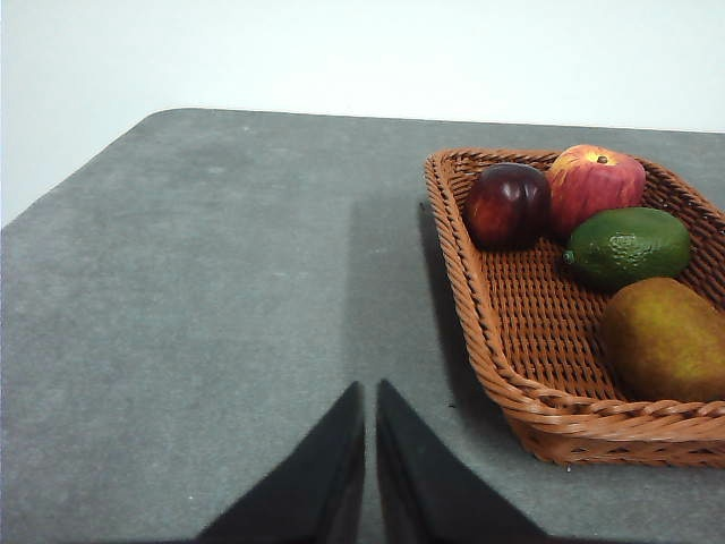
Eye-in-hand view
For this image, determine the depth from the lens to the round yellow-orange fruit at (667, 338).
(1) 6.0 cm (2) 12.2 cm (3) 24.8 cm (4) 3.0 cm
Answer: 3
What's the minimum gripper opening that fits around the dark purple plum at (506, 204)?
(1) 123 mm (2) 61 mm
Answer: 2
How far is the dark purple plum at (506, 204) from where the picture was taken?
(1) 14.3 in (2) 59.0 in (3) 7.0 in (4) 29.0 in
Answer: 1
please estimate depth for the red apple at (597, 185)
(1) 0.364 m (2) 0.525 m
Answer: 1
